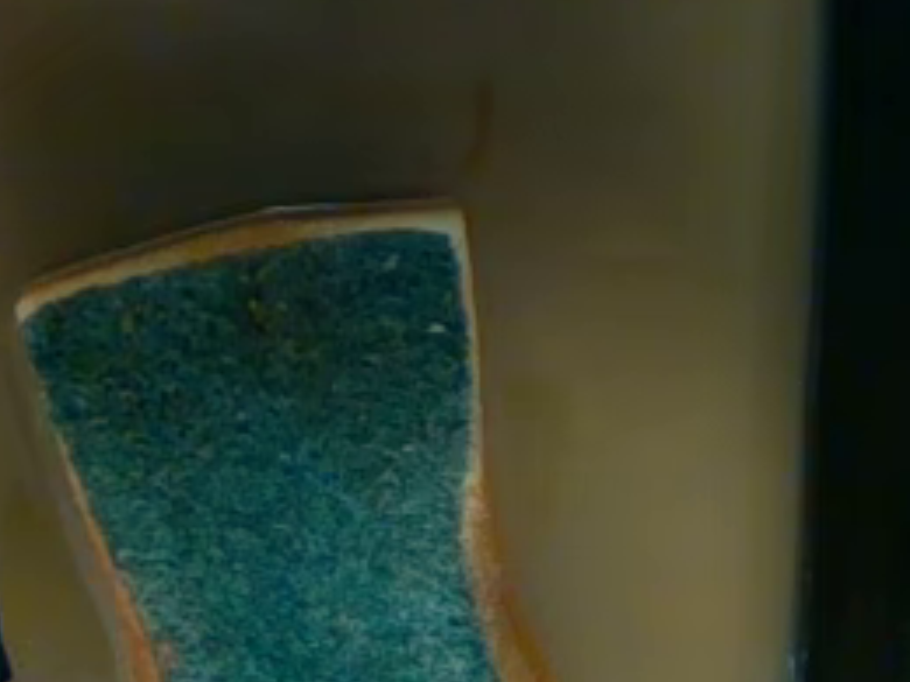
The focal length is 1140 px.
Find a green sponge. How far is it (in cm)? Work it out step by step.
Pixel: (295, 505)
Endpoints: (105, 587), (489, 511)
Size in pixels = √((489 − 105)² + (587 − 511)²) = 391 px
Actual size ≈ 4.4 cm
Depth = focal length × actual size ÷ size in pixels = 1140 × 4.4 ÷ 391 = 12.8 cm
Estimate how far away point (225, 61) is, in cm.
15.3
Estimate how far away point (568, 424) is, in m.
0.159
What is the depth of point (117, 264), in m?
0.148
